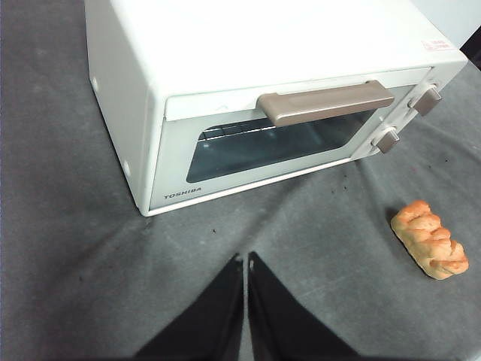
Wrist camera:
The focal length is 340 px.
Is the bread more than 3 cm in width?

Yes

